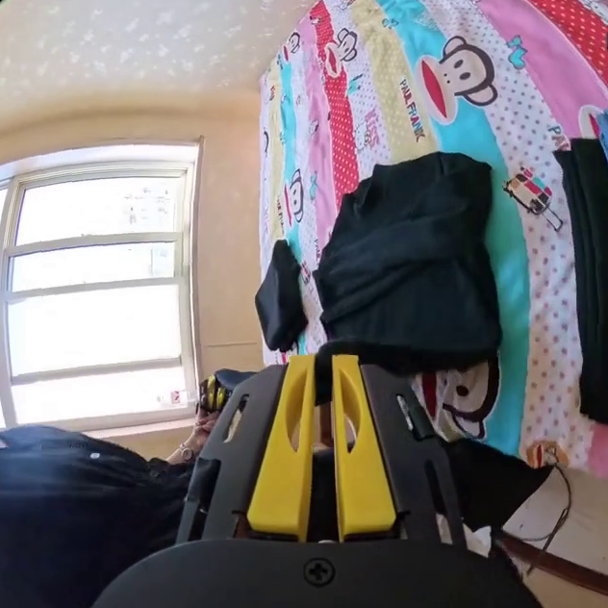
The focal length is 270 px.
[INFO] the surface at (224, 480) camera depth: 0.06 m
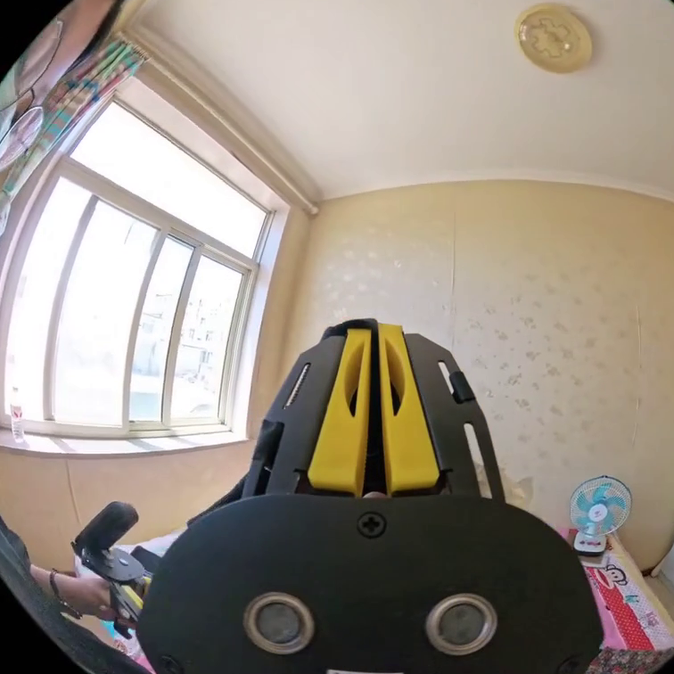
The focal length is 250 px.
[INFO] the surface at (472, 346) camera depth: 1.25 m
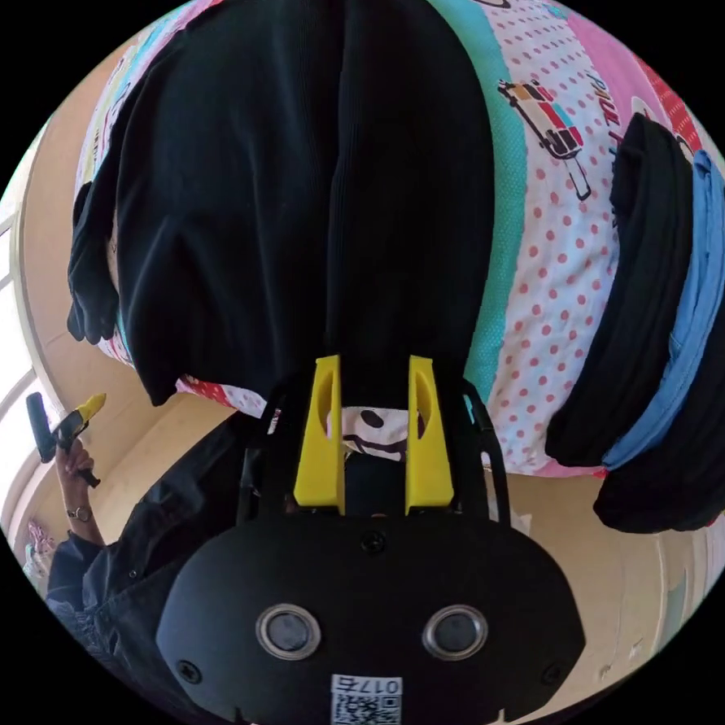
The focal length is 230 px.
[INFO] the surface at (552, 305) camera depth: 0.13 m
